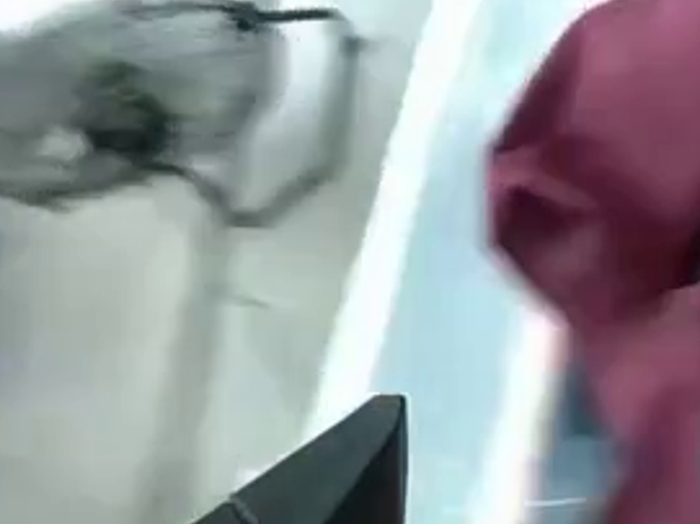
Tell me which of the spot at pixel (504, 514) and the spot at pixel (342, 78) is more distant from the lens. the spot at pixel (342, 78)
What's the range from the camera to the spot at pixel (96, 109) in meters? 1.65 m
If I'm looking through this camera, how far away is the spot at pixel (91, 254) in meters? 2.23 m
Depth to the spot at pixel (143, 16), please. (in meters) 1.55 m
